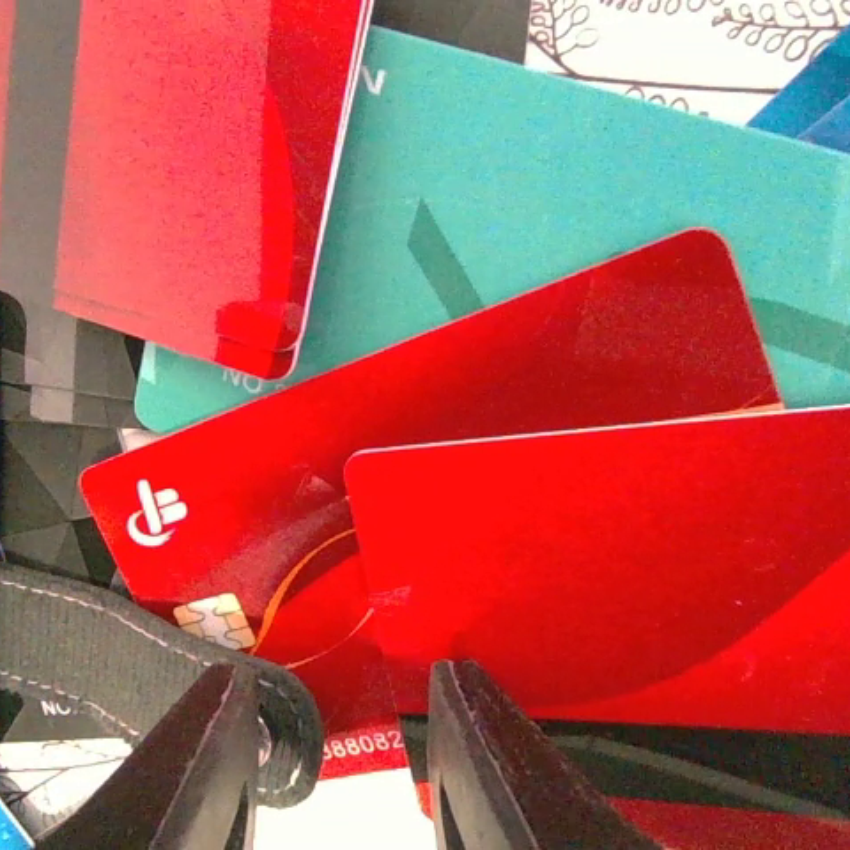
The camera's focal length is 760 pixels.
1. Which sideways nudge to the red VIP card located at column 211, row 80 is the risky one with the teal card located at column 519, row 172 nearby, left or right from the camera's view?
Right.
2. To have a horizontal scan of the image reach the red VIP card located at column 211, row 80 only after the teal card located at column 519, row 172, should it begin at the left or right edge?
Right.
